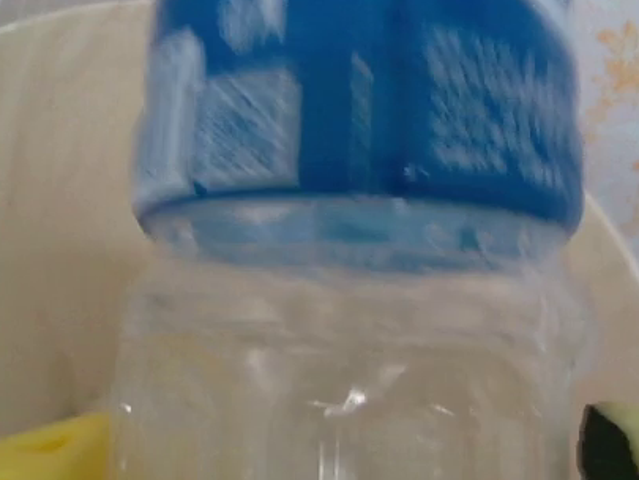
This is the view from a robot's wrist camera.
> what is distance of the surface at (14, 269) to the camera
The depth is 11.1 in.
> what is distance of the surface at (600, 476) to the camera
The depth is 3.4 in.
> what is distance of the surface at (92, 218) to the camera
The depth is 12.0 in.
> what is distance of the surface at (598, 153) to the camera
The depth is 16.5 in.
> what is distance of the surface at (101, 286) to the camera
The depth is 13.7 in.
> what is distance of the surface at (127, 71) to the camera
The depth is 10.0 in.
